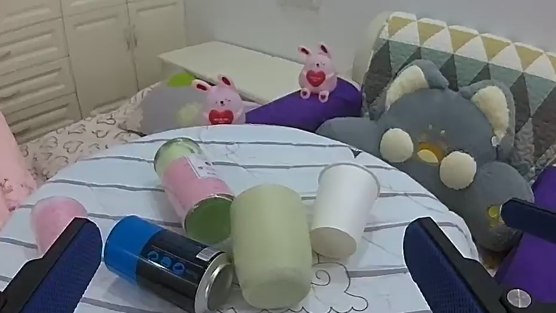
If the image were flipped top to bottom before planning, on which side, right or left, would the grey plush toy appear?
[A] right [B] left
[A] right
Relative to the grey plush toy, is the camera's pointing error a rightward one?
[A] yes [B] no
[B] no
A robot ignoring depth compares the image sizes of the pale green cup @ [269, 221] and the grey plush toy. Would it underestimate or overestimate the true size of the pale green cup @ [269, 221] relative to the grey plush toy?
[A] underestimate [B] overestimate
[B] overestimate
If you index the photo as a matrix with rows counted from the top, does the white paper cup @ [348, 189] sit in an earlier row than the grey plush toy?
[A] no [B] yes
[A] no
